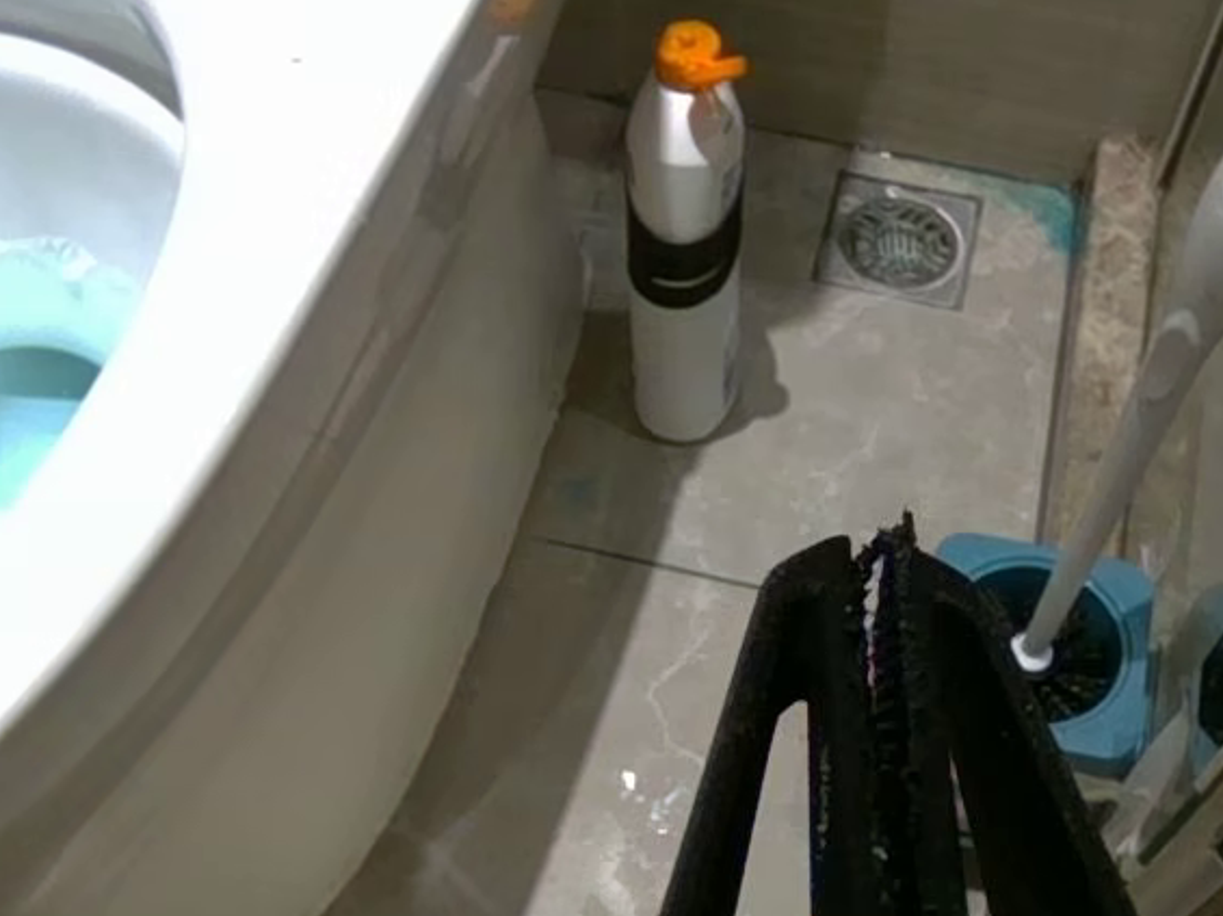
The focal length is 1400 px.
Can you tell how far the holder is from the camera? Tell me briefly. It's roughly 23.9 inches from the lens.
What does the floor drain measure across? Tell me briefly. The floor drain: about 3.8 inches.
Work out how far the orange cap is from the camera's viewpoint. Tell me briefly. Approximately 24.6 inches.
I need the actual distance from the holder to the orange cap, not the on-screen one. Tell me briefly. Looks like 12.2 inches.
